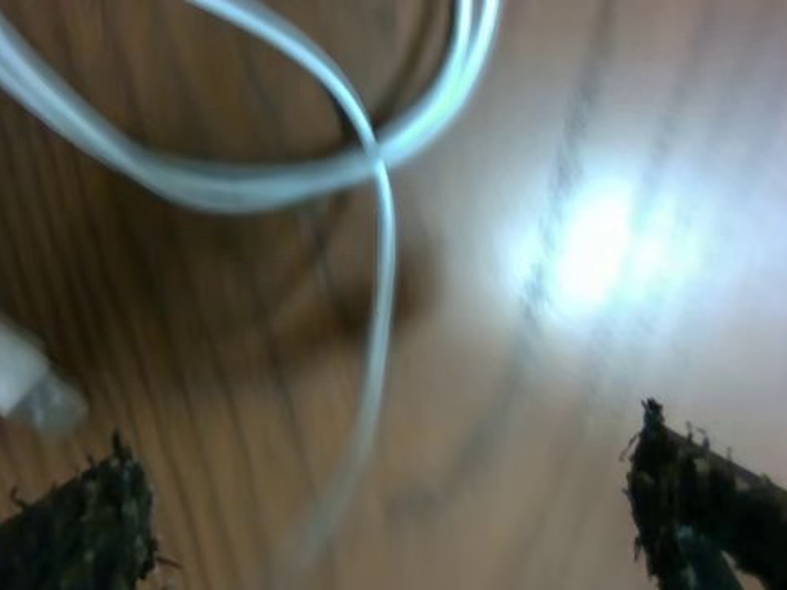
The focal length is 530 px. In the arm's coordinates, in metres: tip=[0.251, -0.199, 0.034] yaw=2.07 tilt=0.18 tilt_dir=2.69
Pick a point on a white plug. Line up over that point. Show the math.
White plug: at (5, 376)
Going straight down, the gripper lands at: (349, 375)
Gap right in the picture ≈ -0.080 m
Gap up in the picture ≈ 0.005 m
Picture right, in the arm's axes = (cos(yaw), sin(yaw)) = (cos(2.07), sin(2.07)) = (-0.479, 0.878)
Picture up, in the arm's axes = (-sin(yaw), cos(yaw)) = (-0.878, -0.479)
Move = gap right * picture right + gap up * picture up = -0.080 * (-0.479, 0.878) + 0.005 * (-0.878, -0.479) = (0.034, -0.073) m
Goal = tip + move = (0.251, -0.199) + (0.034, -0.073) = (0.285, -0.272) m
Length of the move = sqrt(0.034^2 + (-0.073)^2) = 0.081 m
Lined up already (within 0.02 m)? 0.081 >= 0.02, so no
